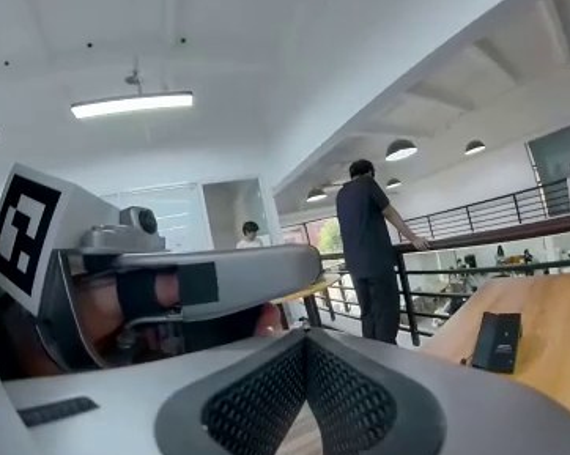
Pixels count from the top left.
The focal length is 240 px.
I want the one farther from the camera, the point at [173, 205] or the point at [375, 11].
the point at [173, 205]
Judge whether the point at [477, 205] lies more than 10 m away from the camera. Write 1 for yes and 0 for no.
0
The point at [284, 13] and the point at [257, 65]: which of them is farther from the lens?
the point at [257, 65]
distance from camera to the point at [392, 183]? Give it in metres.
7.10 m
Depth estimate for the point at [145, 134], please. Give it in metres.
3.02 m
